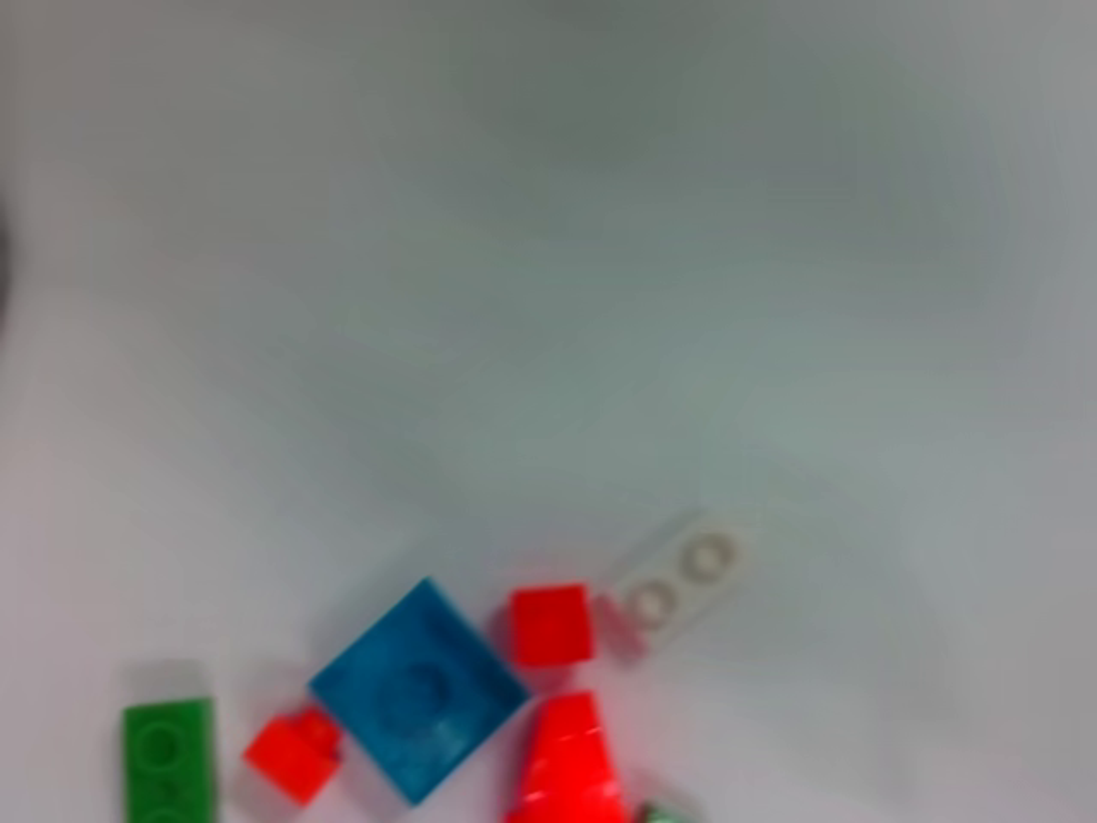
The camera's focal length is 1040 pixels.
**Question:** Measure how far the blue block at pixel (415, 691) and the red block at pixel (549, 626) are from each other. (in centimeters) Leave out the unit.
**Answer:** 3

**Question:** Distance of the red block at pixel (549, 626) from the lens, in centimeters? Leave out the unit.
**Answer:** 21

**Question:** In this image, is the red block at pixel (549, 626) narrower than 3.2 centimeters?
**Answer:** yes

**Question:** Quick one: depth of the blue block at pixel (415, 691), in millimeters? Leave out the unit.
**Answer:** 206

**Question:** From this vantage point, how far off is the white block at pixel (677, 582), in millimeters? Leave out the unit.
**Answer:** 215

